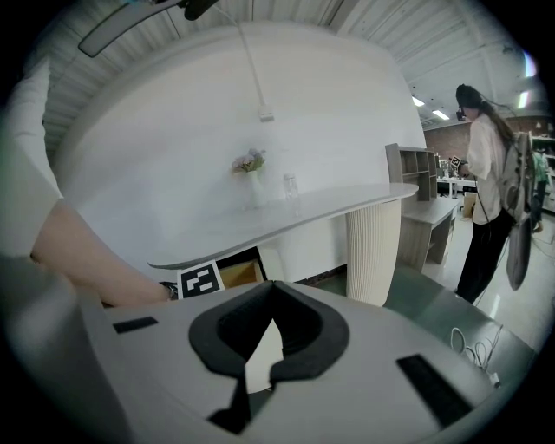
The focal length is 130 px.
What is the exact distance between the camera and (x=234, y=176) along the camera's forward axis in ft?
2.56

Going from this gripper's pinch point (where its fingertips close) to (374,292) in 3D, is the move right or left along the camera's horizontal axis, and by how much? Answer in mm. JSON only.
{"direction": "right", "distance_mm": 568}

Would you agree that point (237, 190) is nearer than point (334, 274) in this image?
Yes

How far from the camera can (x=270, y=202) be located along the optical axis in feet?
2.58

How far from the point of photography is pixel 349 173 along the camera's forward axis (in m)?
0.88

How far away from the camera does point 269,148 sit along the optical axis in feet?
2.54

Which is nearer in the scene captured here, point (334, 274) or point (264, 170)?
point (264, 170)

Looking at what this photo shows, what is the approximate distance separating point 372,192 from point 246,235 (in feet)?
1.66

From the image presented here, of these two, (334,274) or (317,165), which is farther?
(334,274)

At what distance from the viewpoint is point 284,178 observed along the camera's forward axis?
74.6 centimetres

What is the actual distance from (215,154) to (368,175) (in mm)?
1147

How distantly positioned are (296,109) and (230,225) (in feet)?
2.88

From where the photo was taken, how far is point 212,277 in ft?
0.56

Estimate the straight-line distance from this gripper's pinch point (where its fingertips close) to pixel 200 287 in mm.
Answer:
117

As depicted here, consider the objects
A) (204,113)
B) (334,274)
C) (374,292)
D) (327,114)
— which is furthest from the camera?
(334,274)

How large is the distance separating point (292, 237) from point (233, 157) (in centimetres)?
66.2

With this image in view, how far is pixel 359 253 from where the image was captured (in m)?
0.59

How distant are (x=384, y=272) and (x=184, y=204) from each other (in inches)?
49.74

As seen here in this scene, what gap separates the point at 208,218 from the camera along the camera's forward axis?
80.5cm

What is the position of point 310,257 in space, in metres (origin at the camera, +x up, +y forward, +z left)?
(-0.297, 0.971, -0.265)

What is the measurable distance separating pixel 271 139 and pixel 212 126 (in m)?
0.40

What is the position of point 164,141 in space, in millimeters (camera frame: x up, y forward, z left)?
(531, 658, 773)

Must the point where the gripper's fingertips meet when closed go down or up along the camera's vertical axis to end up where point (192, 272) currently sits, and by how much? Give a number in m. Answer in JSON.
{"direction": "down", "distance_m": 0.030}

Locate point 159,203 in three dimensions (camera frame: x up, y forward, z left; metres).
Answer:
(0.108, 0.736, 0.817)

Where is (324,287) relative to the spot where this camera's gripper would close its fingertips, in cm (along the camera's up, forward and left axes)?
(-51.2, 86.1, -40.2)

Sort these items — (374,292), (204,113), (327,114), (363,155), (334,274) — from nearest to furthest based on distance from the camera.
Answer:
1. (374,292)
2. (204,113)
3. (327,114)
4. (363,155)
5. (334,274)

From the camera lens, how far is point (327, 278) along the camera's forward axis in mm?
1045
